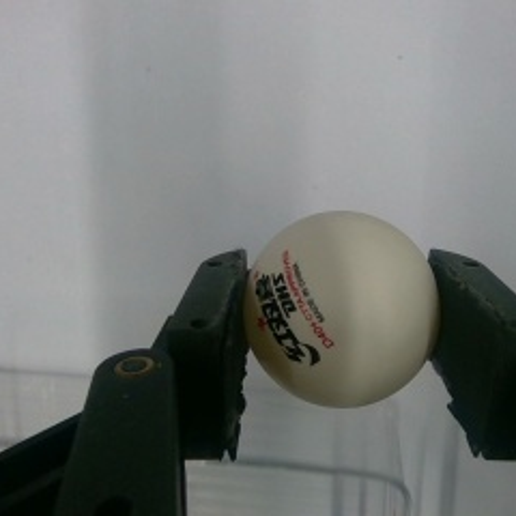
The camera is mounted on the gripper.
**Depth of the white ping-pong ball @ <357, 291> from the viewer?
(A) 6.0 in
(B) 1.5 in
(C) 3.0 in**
C

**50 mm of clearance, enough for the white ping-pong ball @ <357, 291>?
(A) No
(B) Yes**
B

